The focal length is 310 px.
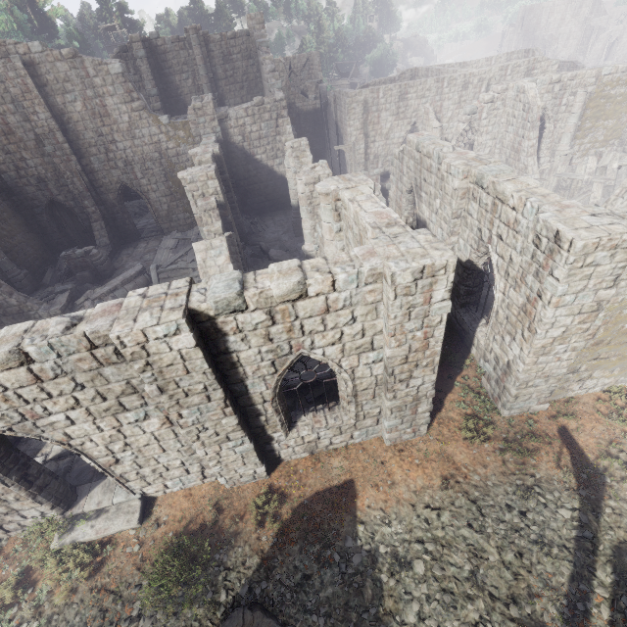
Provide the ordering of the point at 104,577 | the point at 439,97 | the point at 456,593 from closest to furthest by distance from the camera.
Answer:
1. the point at 456,593
2. the point at 104,577
3. the point at 439,97

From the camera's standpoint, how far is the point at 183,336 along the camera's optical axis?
5578mm

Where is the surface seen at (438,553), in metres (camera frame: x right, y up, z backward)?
(2.96, -5.67, -7.42)

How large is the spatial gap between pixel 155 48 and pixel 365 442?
32.4 m

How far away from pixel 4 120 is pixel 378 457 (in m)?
27.3

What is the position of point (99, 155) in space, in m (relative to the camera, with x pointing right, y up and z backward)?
(-14.04, 10.38, -20.56)

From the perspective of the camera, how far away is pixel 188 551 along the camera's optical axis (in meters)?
8.05

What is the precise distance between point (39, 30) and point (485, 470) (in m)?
70.9

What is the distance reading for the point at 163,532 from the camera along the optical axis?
868 centimetres

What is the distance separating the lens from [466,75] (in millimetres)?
23688

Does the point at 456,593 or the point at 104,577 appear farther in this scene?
the point at 104,577

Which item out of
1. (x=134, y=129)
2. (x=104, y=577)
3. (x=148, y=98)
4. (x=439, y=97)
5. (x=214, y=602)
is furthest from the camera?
(x=148, y=98)

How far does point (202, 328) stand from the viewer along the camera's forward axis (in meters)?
6.03

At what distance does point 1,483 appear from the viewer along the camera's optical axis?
7594 millimetres

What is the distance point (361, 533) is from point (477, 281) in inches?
348

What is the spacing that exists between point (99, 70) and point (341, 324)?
2245 cm

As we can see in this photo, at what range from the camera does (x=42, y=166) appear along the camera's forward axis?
20.3m

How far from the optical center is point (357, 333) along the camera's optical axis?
689 cm

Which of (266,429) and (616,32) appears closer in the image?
(266,429)

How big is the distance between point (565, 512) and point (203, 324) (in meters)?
9.58

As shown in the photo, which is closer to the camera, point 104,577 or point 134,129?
point 104,577

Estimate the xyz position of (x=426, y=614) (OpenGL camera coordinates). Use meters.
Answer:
(2.40, -6.38, -6.64)

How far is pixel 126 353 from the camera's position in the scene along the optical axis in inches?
220
